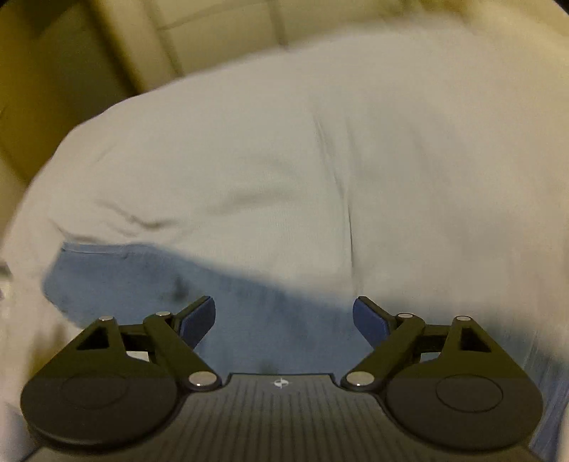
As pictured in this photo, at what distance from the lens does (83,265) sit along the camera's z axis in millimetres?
410

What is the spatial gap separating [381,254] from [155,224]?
0.37m

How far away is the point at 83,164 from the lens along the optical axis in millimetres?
640

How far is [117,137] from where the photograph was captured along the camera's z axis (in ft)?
2.18

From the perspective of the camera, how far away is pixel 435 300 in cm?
25.8

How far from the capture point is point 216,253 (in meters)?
0.38

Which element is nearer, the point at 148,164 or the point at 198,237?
the point at 198,237

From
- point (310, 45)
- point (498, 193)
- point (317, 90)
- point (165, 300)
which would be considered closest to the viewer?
point (498, 193)

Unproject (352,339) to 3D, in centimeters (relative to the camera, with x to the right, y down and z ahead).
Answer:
(7.3, 10.2, 25.7)

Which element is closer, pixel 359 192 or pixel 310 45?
pixel 359 192

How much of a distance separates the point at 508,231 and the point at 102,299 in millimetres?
602

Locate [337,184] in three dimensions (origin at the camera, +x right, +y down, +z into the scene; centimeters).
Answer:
(8.1, -8.4, 38.0)

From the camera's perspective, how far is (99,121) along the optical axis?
830mm

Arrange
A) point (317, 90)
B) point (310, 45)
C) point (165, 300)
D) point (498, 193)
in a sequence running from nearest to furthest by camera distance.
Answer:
point (498, 193) < point (165, 300) < point (317, 90) < point (310, 45)

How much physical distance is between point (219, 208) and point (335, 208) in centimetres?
18.2

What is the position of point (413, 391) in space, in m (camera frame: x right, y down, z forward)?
(0.030, 0.035, 0.048)

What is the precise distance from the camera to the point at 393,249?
0.979ft

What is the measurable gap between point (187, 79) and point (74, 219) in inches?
25.38

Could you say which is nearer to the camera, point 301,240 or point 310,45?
point 301,240

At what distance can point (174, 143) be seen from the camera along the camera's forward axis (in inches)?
21.63

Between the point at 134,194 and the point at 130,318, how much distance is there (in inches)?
10.64

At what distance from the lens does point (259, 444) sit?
0.125 feet

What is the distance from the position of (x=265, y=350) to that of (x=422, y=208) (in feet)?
0.82
